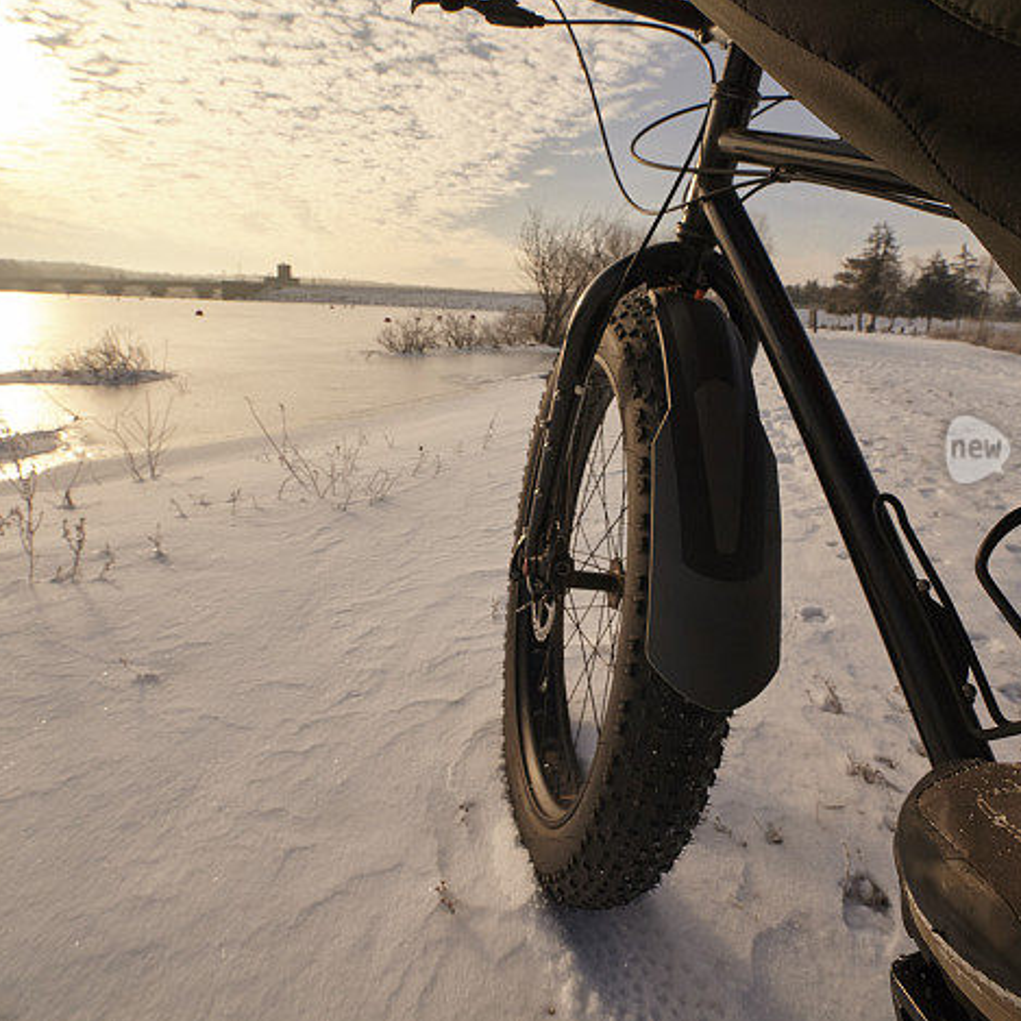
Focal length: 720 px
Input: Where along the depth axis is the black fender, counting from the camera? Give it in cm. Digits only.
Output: 70.6
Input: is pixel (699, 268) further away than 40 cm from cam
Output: yes
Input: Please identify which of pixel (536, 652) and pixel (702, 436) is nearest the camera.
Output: pixel (702, 436)
